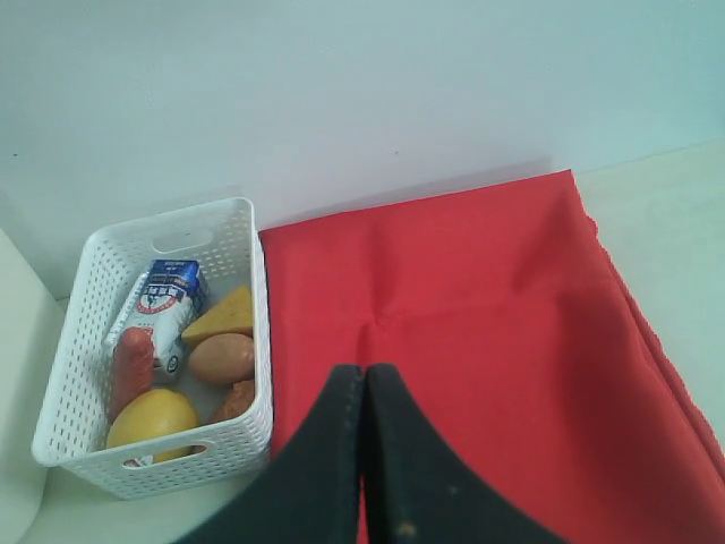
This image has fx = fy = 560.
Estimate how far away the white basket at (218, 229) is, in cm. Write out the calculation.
Physical size ≈ 22.1 cm
Opposite edges: (143, 219), (154, 493)
Size in the image = sqrt((154 - 143)^2 + (493 - 219)^2) = 274 px
Distance = focal length * physical size / size in the image = 560 * 22.1 / 274 = 45.2 cm
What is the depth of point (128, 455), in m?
0.35
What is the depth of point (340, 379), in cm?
10.7
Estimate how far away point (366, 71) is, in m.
0.44
